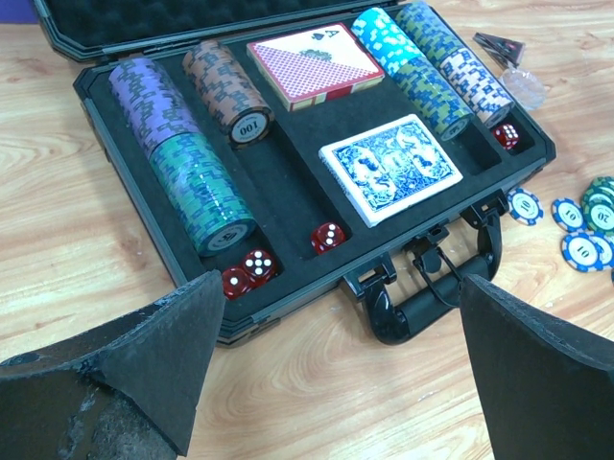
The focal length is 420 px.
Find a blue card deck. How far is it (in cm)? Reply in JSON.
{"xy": [392, 168], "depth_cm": 29.7}
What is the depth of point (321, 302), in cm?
30.1
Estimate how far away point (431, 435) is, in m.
0.279
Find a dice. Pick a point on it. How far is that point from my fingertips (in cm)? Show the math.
Where the fingertips would meet: pixel (341, 282), depth: about 14.9 cm
Dice: pixel (327, 237), depth: about 27.2 cm
Forward = object depth - fingertip depth = 27.2 - 14.9 = 12.3 cm
Right of the fingertips: about -1.0 cm
Down from the fingertips: about -1.5 cm
Distance = sqrt(forward^2 + right^2 + down^2) = sqrt(12.3^2 + (-1.0)^2 + (-1.5)^2) = 12.4 cm
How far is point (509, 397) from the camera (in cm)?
10.7
